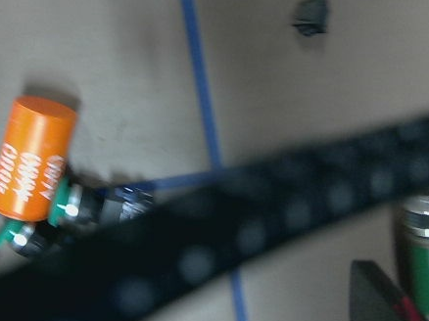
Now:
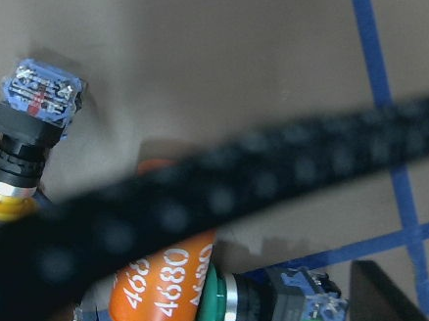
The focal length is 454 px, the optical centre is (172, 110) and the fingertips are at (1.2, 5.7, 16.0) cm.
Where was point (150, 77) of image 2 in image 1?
[34, 38]
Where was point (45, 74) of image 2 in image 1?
out of view
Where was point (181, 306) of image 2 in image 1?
[35, 196]
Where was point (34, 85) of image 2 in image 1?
out of view
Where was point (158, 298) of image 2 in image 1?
[17, 187]
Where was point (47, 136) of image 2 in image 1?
out of view
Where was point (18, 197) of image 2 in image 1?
out of view
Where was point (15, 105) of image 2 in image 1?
out of view
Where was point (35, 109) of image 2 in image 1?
out of view
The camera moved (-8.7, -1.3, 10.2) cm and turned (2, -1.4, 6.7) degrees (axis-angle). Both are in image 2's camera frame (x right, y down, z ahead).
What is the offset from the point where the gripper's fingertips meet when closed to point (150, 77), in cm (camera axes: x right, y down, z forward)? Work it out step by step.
In image 1: (34, 38)
Lens distortion: small
With the camera's turn undone = (34, 38) rotated by (-2, 1.4, -6.7) degrees = (40, 70)
Shift in x = 40 − 150 = -110 px
Pixels from centre = 40 − 172 = -132 px
Depth = (focal length × move right − pixels from centre × move ahead) ÷ shift = (454 × (-8.7) − (-132) × 10.2) ÷ (-110) = (-3949.8 − (-1346.4)) ÷ (-110) = -2603.4 ÷ (-110) = 23.7 cm
Right of the camera = (x − centre x) × depth ÷ focal length = (150 − 172) × 23.7 ÷ 454 = -1.1 cm
Down from the camera = (y − centre y) × depth ÷ focal length = (77 − 110) × 23.7 ÷ 454 = -1.7 cm
From the fingertips = (right, down, depth) − fingertips = (-1.1, -1.7, 23.7) − (1.2, 5.7, 16.0) = (-2.3, -7.4, 7.7) cm
Between the fingers? no
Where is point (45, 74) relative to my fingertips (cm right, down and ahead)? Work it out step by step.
In image 1: out of view, so can't triangulate
Depth by eye ≈ 21.4 cm
Right of the camera = (x − centre x) × depth ÷ focal length = (45 − 172) × 21.4 ÷ 454 = -6.0 cm
Down from the camera = (y − centre y) × depth ÷ focal length = (74 − 110) × 21.4 ÷ 454 = -1.7 cm
From the fingertips = (right, down, depth) − fingertips = (-6.0, -1.7, 21.4) − (1.2, 5.7, 16.0) = (-7.2, -7.4, 5.4) cm
Between the fingers? no
